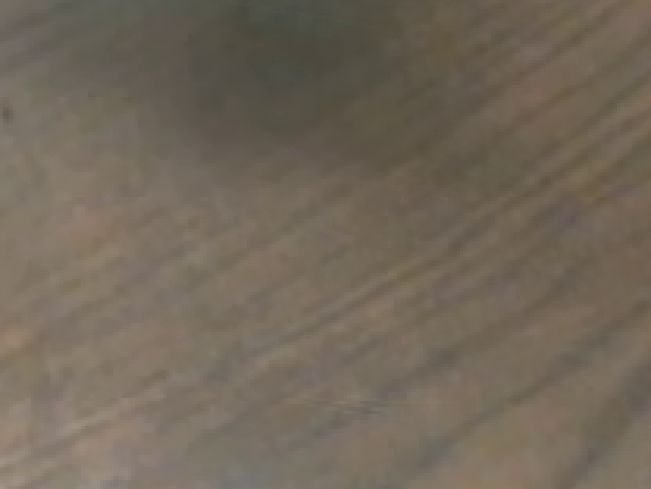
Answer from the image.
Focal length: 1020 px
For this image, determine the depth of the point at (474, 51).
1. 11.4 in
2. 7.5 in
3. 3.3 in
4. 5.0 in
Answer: 1
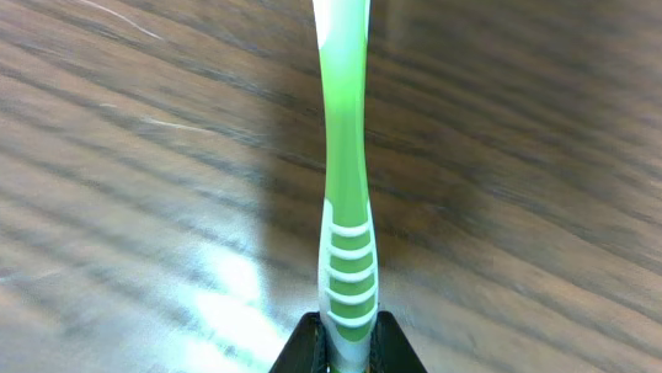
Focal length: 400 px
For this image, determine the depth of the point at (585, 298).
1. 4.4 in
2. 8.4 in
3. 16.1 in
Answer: 1
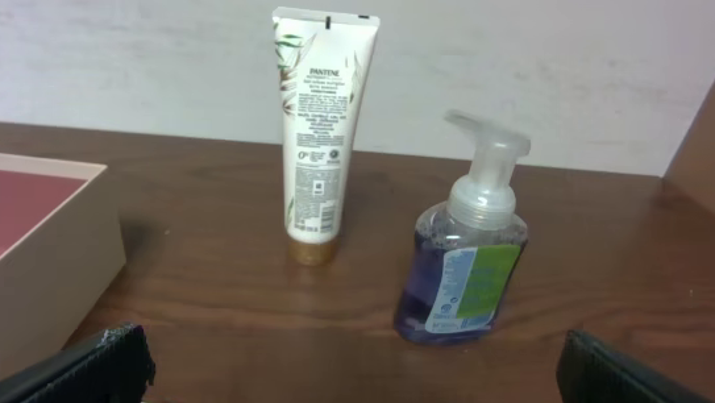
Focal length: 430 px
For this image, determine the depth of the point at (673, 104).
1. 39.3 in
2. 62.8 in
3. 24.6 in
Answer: 3
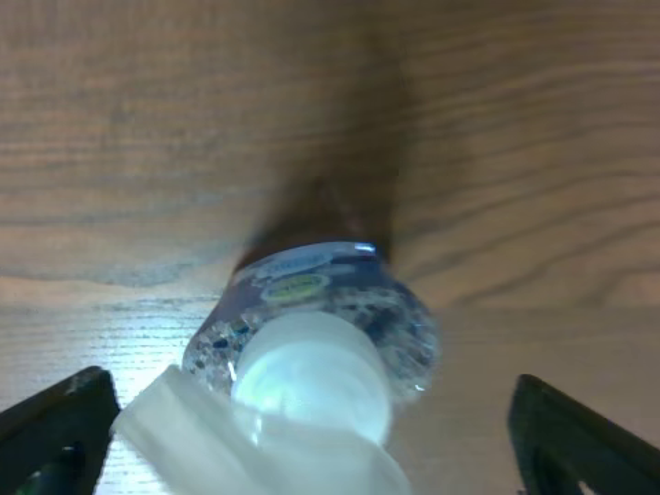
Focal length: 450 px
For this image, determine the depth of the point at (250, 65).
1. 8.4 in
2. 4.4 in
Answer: 1
